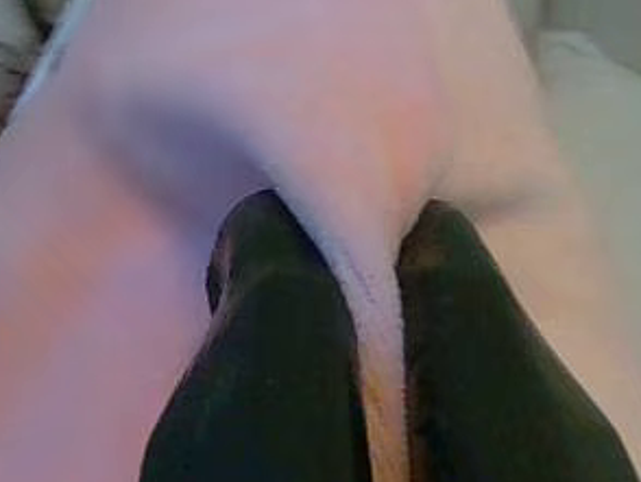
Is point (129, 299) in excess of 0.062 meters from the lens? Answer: yes
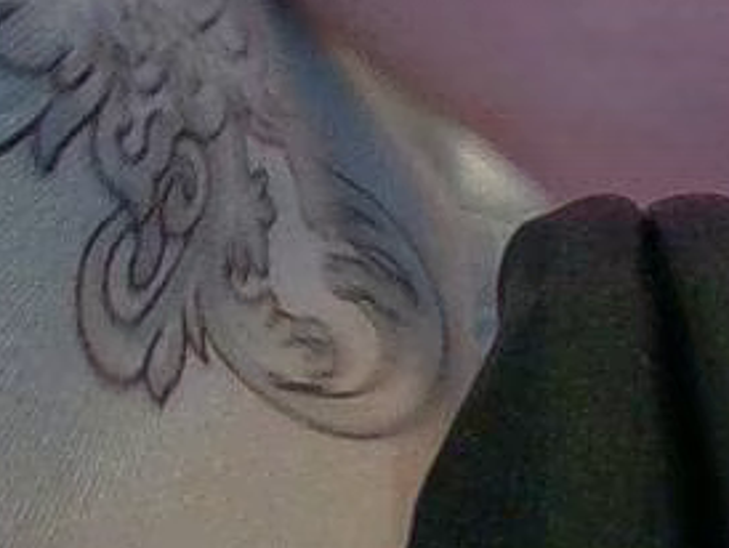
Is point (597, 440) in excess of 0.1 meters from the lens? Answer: no
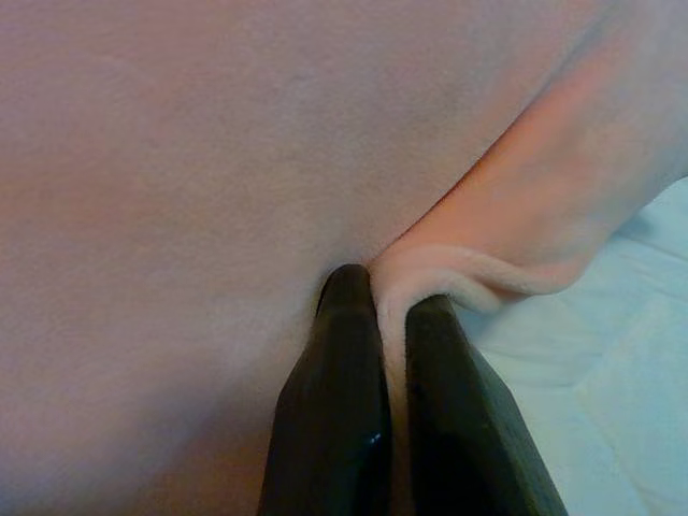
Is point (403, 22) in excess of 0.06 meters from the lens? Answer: yes
